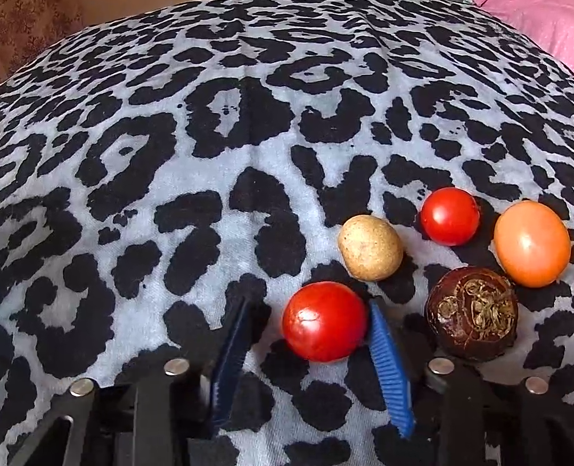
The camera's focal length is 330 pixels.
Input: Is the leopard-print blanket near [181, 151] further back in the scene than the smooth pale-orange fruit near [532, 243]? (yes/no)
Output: yes
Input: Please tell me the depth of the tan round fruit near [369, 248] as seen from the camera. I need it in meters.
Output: 0.123 metres
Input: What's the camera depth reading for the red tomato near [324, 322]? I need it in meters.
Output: 0.106 metres
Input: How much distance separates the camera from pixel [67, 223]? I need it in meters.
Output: 0.154 metres
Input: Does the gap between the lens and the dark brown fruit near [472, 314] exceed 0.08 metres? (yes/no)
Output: yes
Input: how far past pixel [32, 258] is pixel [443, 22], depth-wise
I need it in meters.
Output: 0.170 metres
